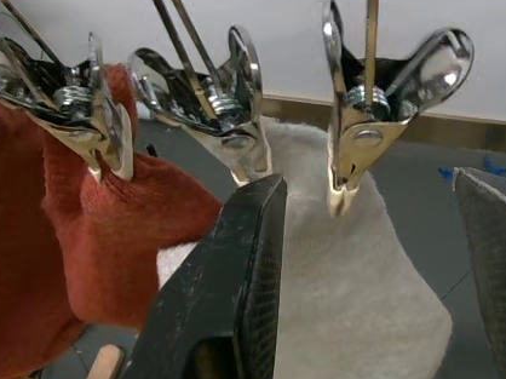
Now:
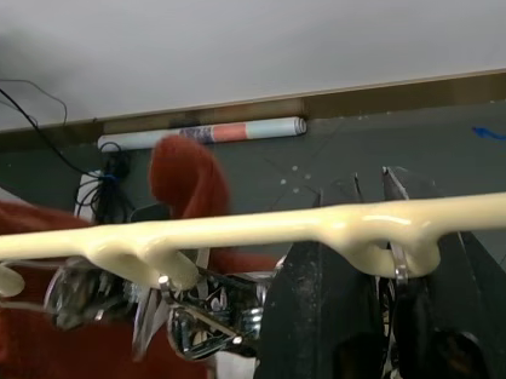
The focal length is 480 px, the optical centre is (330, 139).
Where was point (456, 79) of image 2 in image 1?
[434, 117]
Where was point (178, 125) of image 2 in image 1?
hidden
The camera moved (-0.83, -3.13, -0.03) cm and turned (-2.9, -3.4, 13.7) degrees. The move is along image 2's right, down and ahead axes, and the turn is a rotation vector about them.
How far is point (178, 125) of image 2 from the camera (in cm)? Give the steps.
Match in image 1: hidden, so can't triangulate
Depth by eye ≈ 127.8 cm
